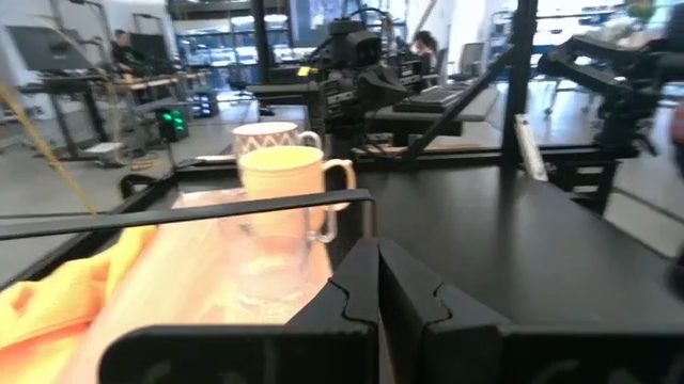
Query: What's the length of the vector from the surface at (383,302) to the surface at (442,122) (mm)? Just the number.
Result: 715
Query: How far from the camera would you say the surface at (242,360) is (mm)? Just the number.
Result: 36
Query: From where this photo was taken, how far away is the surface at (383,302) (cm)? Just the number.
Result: 8.9
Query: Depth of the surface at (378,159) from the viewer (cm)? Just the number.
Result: 78.2
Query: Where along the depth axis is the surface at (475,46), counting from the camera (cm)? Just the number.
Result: 428.5
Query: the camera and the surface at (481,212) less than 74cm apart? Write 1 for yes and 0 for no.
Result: 1
